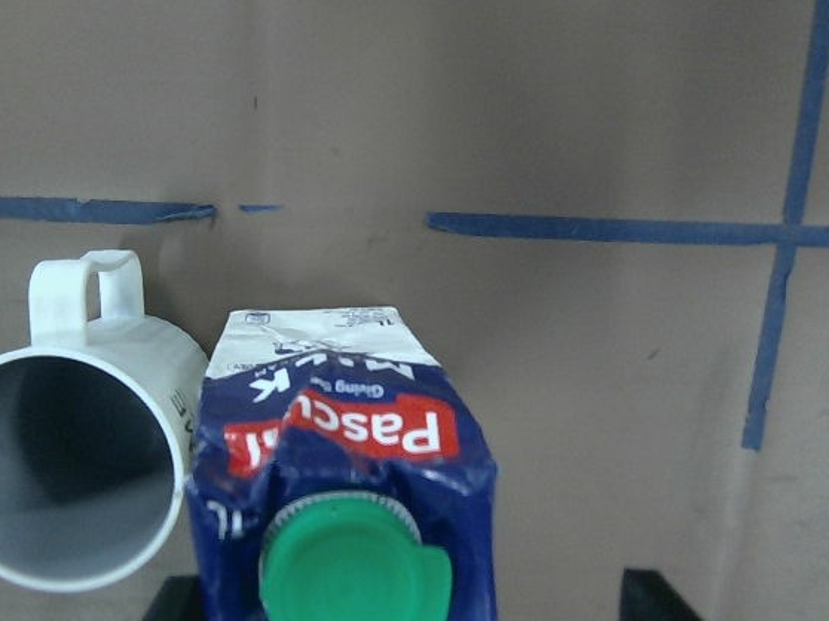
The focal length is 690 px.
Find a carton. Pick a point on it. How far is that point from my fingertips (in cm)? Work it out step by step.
Where the fingertips would meet: pixel (407, 590), depth: about 16.0 cm
Carton: pixel (339, 473), depth: about 12.9 cm
Ahead = object depth - fingertip depth = 12.9 - 16.0 = -3.1 cm
Right of the fingertips: about -1.5 cm
Down from the fingertips: about -3.3 cm
Straight-line distance = sqrt(ahead^2 + right^2 + down^2) = sqrt((-3.1)^2 + (-1.5)^2 + (-3.3)^2) = 4.8 cm
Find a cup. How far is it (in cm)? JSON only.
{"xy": [57, 480], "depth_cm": 27.9}
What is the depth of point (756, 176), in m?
0.31
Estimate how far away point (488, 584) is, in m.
0.13
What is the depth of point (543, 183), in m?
0.30
